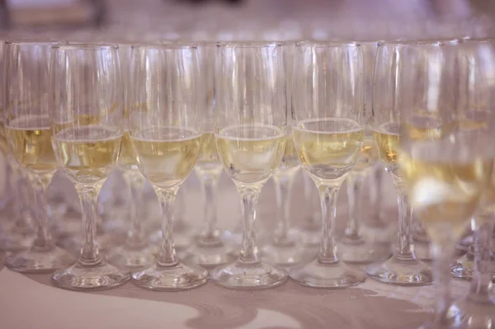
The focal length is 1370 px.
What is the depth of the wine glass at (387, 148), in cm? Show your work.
Edge pixels: (399, 41), (397, 284)
True size ~ 19.0 cm
Apparent size = sqrt((399 - 397)**2 + (284 - 41)**2) = 243 px
Distance from the camera = focal length * true size / apparent size = 1370 * 19.0 / 243 = 107.1 cm
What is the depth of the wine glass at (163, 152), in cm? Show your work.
Edge pixels: (166, 44), (173, 289)
True size ~ 18.8 cm
Apparent size = sqrt((173 - 166)**2 + (289 - 44)**2) = 245 px
Distance from the camera = focal length * true size / apparent size = 1370 * 18.8 / 245 = 105.1 cm
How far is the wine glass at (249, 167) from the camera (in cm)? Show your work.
Edge pixels: (249, 44), (249, 288)
True size ~ 18.7 cm
Apparent size = 288 - 44 = 244 px
Distance from the camera = focal length * true size / apparent size = 1370 * 18.7 / 244 = 105.0 cm
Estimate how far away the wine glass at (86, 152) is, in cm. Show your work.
Edge pixels: (89, 44), (92, 289)
True size ~ 18.9 cm
Apparent size = sqrt((92 - 89)**2 + (289 - 44)**2) = 245 px
Distance from the camera = focal length * true size / apparent size = 1370 * 18.9 / 245 = 105.7 cm
